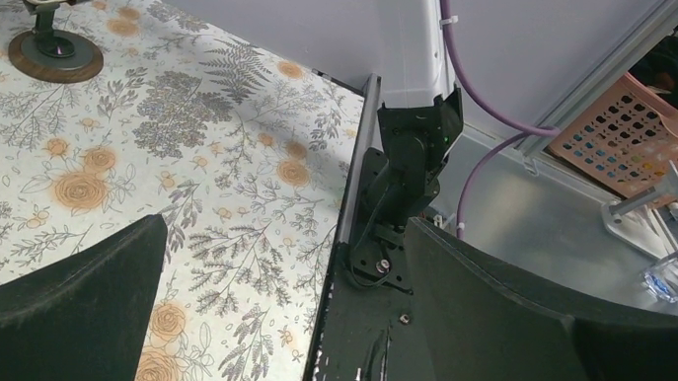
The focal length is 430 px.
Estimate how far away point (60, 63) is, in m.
0.454
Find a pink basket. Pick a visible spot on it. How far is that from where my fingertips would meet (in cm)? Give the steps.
Where the fingertips would meet: pixel (287, 225), depth ≈ 14.9 cm
Pink basket: pixel (632, 133), depth ≈ 68.1 cm
Forward = object depth - fingertip depth = 68.1 - 14.9 = 53.2 cm
Right of the fingertips ≈ 55.3 cm
Down from the fingertips ≈ -8.1 cm
Straight-line distance = √(forward² + right² + down²) = √(53.2² + 55.3² + (-8.1)²) = 77.2 cm
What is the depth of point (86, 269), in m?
0.095
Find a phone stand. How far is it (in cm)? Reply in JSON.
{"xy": [56, 56], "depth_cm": 45.7}
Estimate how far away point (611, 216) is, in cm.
66.2
